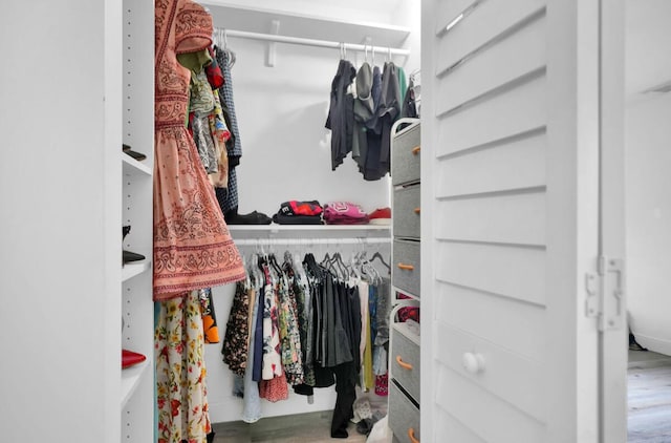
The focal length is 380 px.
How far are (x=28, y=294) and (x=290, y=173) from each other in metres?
2.03

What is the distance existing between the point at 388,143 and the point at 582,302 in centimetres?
177

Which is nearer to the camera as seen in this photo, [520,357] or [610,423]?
[610,423]

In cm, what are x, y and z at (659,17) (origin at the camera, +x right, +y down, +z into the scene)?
(49, -31, 58)

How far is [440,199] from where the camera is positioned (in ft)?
3.40

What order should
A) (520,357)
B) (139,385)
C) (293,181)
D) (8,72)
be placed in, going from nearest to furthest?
(8,72), (520,357), (139,385), (293,181)

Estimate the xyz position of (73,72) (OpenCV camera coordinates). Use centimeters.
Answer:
(-42, -24, 61)

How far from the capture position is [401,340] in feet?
4.89

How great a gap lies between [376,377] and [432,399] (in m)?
1.39

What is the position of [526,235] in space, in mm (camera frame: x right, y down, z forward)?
(358, 26, 715)

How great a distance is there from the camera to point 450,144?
986 millimetres

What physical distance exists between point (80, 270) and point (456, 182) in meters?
0.81

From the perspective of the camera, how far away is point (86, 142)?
2.02 feet

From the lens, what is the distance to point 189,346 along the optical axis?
1222mm

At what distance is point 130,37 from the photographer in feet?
3.48

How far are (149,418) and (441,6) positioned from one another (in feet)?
4.45

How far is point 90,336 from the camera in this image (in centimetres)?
62

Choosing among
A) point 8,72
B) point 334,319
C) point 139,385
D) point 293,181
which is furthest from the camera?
point 293,181

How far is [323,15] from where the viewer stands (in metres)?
2.63

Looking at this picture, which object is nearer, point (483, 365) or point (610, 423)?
point (610, 423)

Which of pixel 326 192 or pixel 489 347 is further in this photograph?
pixel 326 192

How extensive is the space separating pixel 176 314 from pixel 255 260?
3.63ft

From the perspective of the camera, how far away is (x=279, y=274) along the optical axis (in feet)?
7.44
